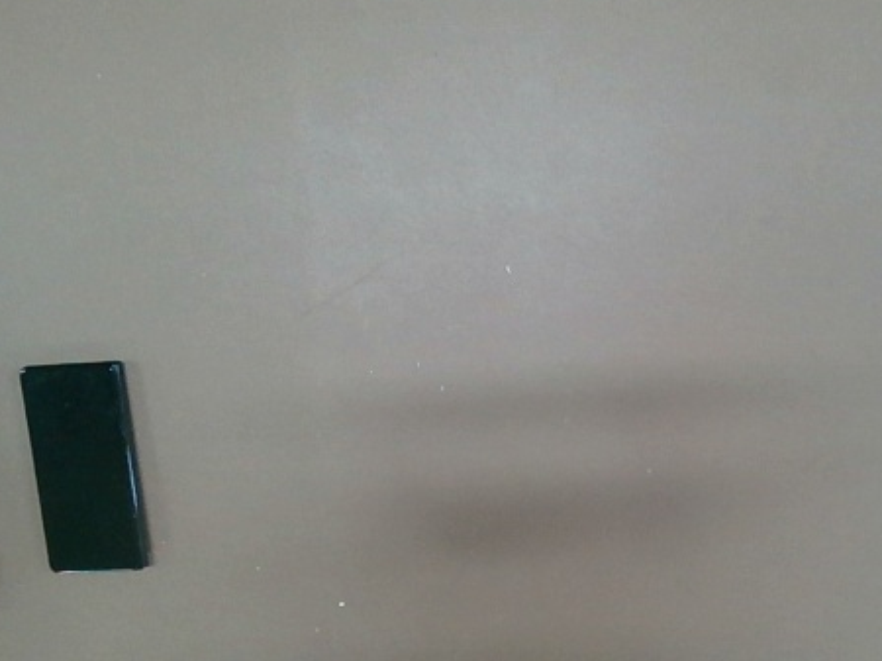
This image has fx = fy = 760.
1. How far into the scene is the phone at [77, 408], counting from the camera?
That's 54.1 centimetres.
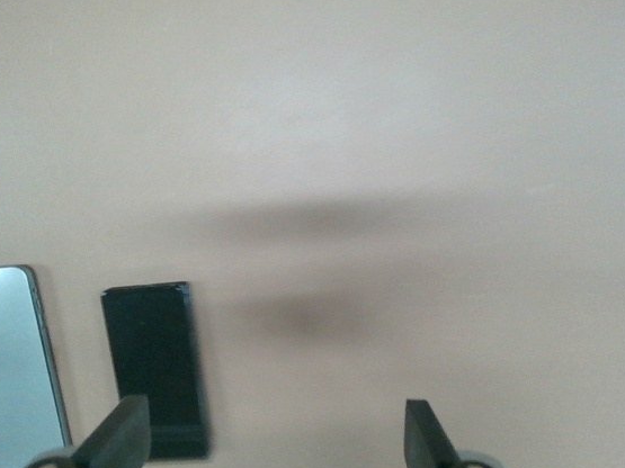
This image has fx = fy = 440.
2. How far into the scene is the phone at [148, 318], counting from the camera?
That's 35.7 centimetres.
